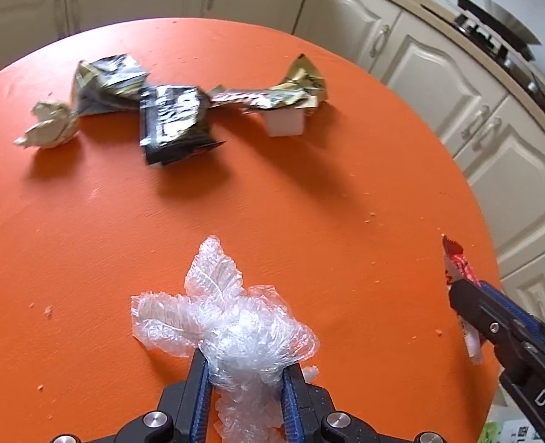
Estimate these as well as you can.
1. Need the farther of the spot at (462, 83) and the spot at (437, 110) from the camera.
From the camera's viewpoint, the farther of the spot at (462, 83) and the spot at (437, 110) is the spot at (437, 110).
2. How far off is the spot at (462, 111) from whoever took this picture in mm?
The spot at (462, 111) lies at roughly 785 millimetres from the camera.
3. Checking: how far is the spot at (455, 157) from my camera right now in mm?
The camera is separated from the spot at (455, 157) by 877 millimetres.
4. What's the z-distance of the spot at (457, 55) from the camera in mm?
Measured from the camera, the spot at (457, 55) is 706 millimetres away.
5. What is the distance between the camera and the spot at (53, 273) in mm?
In camera coordinates, the spot at (53, 273) has a depth of 147 millimetres.
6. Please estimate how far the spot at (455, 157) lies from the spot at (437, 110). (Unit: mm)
A string stretched from the spot at (455, 157) to the spot at (437, 110) would measure 158 millimetres.
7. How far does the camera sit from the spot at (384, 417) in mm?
From the lens, the spot at (384, 417) is about 146 millimetres away.
